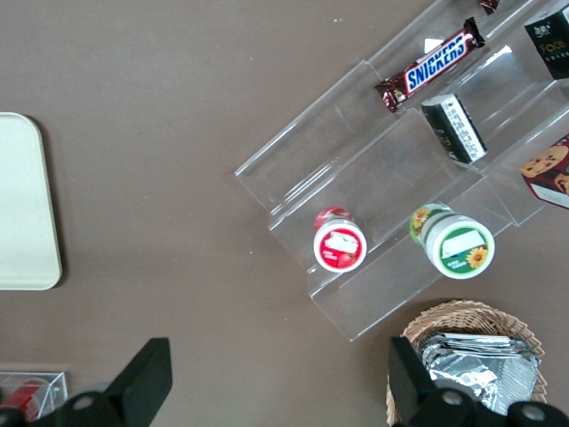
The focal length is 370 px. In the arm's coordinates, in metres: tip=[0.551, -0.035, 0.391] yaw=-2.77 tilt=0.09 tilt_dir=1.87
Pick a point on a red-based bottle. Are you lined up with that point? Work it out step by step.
Red-based bottle: at (337, 241)
Going straight down, the gripper lands at: (301, 188)
Error right in the picture ≈ 0.040 m
Error up in the picture ≈ -0.029 m
Picture right, in the arm's axes = (cos(yaw), sin(yaw)) = (cos(-2.77), sin(-2.77)) = (-0.932, -0.363)
Picture up, in the arm's axes = (-sin(yaw), cos(yaw)) = (0.363, -0.932)
Move = error right * picture right + error up * picture up = 0.040 * (-0.932, -0.363) + (-0.029) * (0.363, -0.932) = (-0.048, 0.013) m
Goal = tip + move = (0.551, -0.035) + (-0.048, 0.013) = (0.503, -0.022) m
Distance to move = sqrt((-0.048)^2 + 0.013^2) = 0.050 m
Lined up (within 0.02 m)? 0.050 >= 0.02, so no
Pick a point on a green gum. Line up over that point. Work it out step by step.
Green gum: at (455, 242)
Going straight down, the gripper lands at: (301, 188)
Error right in the picture ≈ 0.137 m
Error up in the picture ≈ -0.014 m
Picture right, in the arm's axes = (cos(yaw), sin(yaw)) = (cos(-2.77), sin(-2.77)) = (-0.932, -0.363)
Picture up, in the arm's axes = (-sin(yaw), cos(yaw)) = (0.363, -0.932)
Move = error right * picture right + error up * picture up = 0.137 * (-0.932, -0.363) + (-0.014) * (0.363, -0.932) = (-0.133, -0.037) m
Goal = tip + move = (0.551, -0.035) + (-0.133, -0.037) = (0.418, -0.072) m
Distance to move = sqrt((-0.133)^2 + (-0.037)^2) = 0.138 m
Lined up before moving (within 0.02 m)? 0.138 >= 0.02, so no
